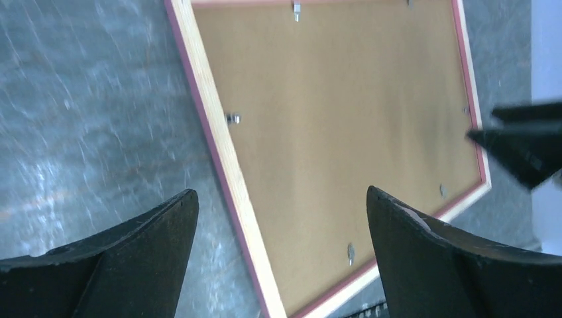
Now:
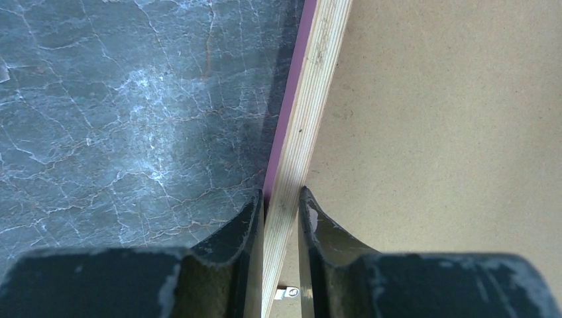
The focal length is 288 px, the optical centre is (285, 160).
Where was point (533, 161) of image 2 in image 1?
[352, 126]
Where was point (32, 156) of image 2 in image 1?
[25, 113]
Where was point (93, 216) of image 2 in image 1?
[65, 158]
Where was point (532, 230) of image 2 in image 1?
[368, 173]
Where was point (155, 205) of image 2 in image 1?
[112, 150]
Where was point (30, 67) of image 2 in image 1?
[33, 57]
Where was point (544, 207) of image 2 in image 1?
[369, 156]
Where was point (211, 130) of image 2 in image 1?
[150, 100]
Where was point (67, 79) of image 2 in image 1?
[57, 65]
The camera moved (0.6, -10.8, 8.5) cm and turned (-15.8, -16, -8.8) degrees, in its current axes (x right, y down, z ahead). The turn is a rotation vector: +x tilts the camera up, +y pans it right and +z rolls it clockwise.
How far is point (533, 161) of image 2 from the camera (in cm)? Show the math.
Match in image 1: (352, 126)
Lens distortion: small
With the camera's turn undone = (352, 126) rotated by (15.8, 16, 8.8) degrees = (467, 51)
Shift in y = 51 − 161 = -110 px
Pixels from centre = 51 − 160 = -109 px
Depth = (focal length × move down − pixels from centre × move ahead) / shift = (288 × (-10.8) − (-109) × 8.5) / (-110) = (-3110.4 − (-926.5)) / (-110) = -2183.9 / (-110) = 19.9 cm
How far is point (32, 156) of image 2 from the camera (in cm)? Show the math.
Match in image 1: (25, 113)
Lens distortion: small
With the camera's turn undone = (25, 113) rotated by (15.8, 16, 8.8) degrees = (142, 11)
Shift in y = 11 − 156 = -145 px
Pixels from centre = 11 − 160 = -149 px
Depth = (focal length × move down − pixels from centre × move ahead) / shift = (288 × (-10.8) − (-149) × 8.5) / (-145) = (-3110.4 − (-1266.5)) / (-145) = -1843.9 / (-145) = 12.7 cm
